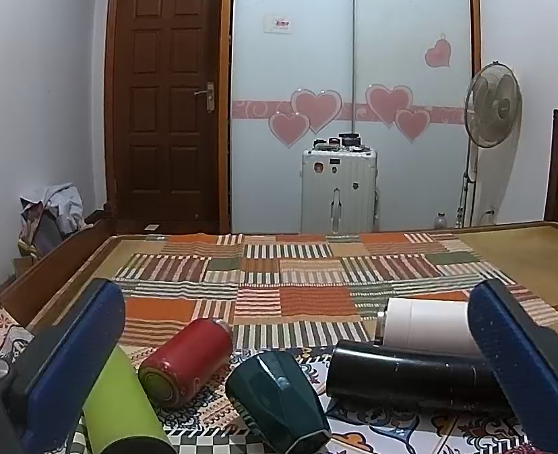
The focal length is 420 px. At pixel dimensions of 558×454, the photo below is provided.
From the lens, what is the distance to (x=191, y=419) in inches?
14.71

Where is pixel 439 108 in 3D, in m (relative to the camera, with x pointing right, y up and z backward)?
(0.963, 0.689, -2.283)

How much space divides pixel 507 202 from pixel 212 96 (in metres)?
2.05

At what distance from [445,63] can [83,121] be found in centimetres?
242.8

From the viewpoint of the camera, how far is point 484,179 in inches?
86.49

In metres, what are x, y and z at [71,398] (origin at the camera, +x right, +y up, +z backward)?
(-0.048, -0.042, -0.083)

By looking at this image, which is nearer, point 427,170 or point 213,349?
point 213,349

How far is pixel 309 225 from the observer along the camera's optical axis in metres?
2.07

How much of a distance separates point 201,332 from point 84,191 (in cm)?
261.0

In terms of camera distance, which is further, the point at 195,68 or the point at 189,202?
the point at 189,202

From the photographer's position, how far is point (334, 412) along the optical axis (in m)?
0.38

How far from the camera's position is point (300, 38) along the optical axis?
2.15 m

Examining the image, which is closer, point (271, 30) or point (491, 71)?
point (491, 71)

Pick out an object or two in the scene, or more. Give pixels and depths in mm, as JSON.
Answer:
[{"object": "dark green cup", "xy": [278, 404], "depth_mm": 320}, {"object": "black flask", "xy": [405, 380], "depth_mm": 355}, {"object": "red can", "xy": [189, 360], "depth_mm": 395}, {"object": "bed", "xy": [519, 262], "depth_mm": 1223}, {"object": "fan", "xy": [492, 104], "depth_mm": 1768}, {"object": "white tumbler", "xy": [425, 326], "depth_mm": 408}]

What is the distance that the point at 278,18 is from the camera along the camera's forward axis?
2110mm

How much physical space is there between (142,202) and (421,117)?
2.03m

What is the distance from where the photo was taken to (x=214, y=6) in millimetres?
2595

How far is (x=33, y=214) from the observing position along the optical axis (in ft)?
5.85
